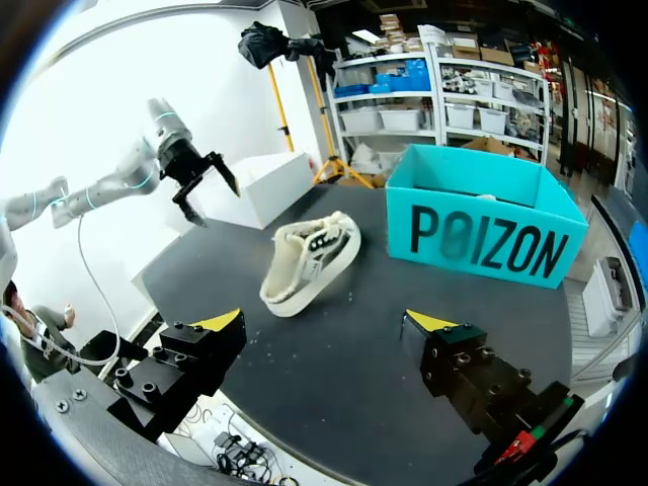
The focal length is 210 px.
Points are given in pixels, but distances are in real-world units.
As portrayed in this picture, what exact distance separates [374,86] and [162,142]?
2.203 meters

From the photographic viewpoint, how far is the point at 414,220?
0.339 m

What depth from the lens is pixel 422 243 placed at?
0.357 metres

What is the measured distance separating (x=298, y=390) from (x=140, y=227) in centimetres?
162.5

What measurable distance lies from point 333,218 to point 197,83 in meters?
1.844

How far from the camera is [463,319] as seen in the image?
270 mm

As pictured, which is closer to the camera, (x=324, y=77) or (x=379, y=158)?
(x=324, y=77)

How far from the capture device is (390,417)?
0.625 ft

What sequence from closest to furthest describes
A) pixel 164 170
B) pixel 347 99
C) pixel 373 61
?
pixel 164 170
pixel 373 61
pixel 347 99

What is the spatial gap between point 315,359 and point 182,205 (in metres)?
0.375

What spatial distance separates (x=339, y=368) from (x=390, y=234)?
0.821ft

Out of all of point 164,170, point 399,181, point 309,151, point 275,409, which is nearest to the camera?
point 275,409

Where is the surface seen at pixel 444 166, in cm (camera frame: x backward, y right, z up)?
(-48.6, 32.5, 19.8)

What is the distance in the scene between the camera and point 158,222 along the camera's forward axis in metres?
1.273

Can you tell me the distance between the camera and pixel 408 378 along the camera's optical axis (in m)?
0.229

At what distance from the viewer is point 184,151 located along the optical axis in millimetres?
304

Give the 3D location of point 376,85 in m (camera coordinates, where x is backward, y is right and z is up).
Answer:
(-1.767, 0.541, 1.617)

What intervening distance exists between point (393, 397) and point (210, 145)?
1.967 meters

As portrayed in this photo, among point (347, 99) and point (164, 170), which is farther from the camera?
point (347, 99)

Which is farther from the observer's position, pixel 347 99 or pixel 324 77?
pixel 347 99

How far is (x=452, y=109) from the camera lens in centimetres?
147.2

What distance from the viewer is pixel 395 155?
2.178m

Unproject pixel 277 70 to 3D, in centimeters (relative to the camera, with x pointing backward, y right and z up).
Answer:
(-188.3, -54.5, 198.9)
